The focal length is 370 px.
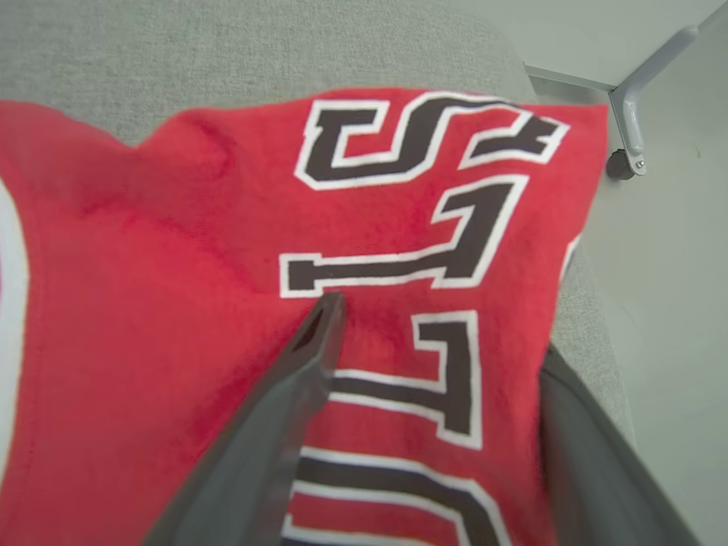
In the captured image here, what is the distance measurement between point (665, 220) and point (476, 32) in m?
0.749

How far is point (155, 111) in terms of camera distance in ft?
0.594

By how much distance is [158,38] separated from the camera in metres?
0.194

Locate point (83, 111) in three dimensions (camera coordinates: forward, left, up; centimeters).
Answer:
(17.3, 12.4, 7.1)

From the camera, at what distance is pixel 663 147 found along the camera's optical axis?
839 mm

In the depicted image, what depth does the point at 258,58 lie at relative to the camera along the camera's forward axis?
0.672ft

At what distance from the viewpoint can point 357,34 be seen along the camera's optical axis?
0.232 metres

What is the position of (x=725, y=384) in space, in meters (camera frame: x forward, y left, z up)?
(0.664, -0.725, -0.226)

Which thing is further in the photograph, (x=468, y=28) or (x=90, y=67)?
(x=468, y=28)

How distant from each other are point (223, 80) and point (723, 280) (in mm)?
1040

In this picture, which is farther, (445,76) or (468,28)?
(468,28)

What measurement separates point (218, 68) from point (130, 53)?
40 mm

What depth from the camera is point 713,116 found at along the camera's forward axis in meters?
0.903

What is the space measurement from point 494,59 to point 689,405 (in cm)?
74.8

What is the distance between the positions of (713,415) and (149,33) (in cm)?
97.5

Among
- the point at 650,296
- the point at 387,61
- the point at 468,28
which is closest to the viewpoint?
the point at 387,61

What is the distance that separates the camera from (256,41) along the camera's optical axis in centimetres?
20.8

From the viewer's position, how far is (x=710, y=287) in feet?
2.400

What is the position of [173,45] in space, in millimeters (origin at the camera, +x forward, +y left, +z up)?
(195, 96, 115)

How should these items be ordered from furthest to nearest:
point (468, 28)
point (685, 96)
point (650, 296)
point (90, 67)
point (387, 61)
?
point (685, 96), point (650, 296), point (468, 28), point (387, 61), point (90, 67)

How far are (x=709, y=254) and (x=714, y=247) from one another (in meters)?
0.034

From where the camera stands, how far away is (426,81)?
0.777 feet

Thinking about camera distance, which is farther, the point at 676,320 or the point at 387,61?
the point at 676,320
